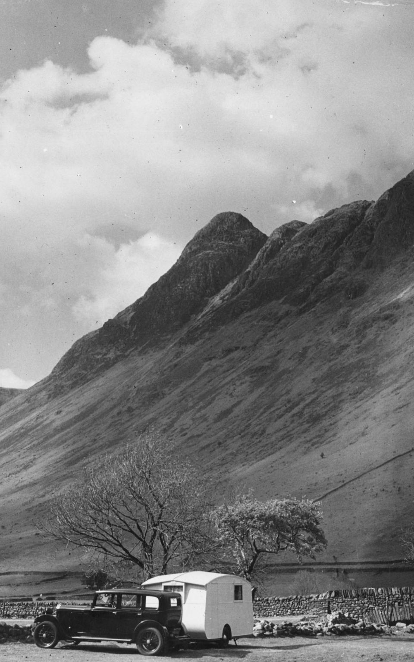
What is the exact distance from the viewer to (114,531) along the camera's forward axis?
4712 centimetres

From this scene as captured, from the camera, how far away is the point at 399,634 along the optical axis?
36.3m

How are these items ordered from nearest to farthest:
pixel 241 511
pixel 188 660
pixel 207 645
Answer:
pixel 188 660
pixel 207 645
pixel 241 511

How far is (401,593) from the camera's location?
45812mm

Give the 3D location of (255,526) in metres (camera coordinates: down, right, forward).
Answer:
(18.95, 4.75, 64.12)

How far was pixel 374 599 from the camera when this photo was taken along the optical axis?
4547cm

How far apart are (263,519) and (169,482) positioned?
2282 cm

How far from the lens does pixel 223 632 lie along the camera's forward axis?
2891 cm

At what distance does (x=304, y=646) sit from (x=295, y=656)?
5.06 meters

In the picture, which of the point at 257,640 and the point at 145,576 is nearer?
the point at 257,640

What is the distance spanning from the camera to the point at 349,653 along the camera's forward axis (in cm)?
2509

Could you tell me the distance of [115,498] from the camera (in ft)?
150

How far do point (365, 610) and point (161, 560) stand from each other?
46.8 feet

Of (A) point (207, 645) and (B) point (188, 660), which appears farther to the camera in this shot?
(A) point (207, 645)

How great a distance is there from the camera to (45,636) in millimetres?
26531

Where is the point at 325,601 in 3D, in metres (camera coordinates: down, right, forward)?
(19.63, 8.62, 47.91)

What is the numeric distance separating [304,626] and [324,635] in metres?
1.49

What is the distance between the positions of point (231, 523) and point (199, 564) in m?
15.5

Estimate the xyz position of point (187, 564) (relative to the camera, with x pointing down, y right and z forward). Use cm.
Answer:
(1725, -141, 4869)

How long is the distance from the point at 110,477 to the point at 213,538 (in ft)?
37.9

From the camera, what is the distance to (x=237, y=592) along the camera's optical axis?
30344 millimetres

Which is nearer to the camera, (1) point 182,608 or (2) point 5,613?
(1) point 182,608

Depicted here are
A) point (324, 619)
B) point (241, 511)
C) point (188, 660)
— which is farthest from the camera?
point (241, 511)
